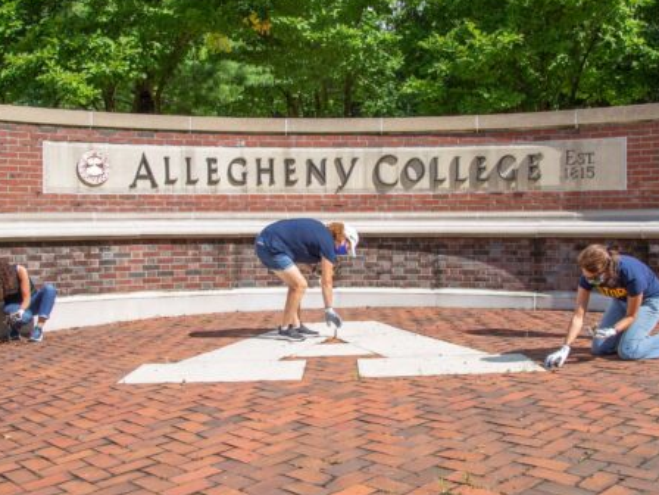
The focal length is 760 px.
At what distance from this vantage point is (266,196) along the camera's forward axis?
1002 cm

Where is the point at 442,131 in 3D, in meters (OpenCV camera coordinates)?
(1.50, -1.54, 10.08)

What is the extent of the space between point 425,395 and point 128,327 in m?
4.39

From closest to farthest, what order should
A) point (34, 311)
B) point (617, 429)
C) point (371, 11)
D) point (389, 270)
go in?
point (617, 429)
point (34, 311)
point (389, 270)
point (371, 11)

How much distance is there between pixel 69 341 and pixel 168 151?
2.96m

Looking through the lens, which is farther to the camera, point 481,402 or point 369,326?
point 369,326

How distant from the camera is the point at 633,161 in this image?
9310mm

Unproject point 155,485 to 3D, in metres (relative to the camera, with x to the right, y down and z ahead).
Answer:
(-0.84, 1.14, 3.69)

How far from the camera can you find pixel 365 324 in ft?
26.9

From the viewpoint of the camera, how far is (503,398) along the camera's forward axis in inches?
199

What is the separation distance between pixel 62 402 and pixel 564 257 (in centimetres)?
614

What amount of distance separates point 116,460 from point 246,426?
81 cm

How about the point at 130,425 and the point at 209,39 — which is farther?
the point at 209,39

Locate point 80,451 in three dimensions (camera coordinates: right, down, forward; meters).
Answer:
(-1.37, 1.12, 4.22)

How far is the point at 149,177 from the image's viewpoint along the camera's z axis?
963cm

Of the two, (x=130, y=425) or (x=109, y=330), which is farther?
(x=109, y=330)

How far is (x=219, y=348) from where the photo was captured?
23.1ft

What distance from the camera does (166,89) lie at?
70.1 ft

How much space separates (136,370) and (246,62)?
15417 mm

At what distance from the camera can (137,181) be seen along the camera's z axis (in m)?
9.59

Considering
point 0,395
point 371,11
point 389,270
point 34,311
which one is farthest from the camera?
point 371,11

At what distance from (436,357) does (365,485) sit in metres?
2.87

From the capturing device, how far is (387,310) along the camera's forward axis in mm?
9419
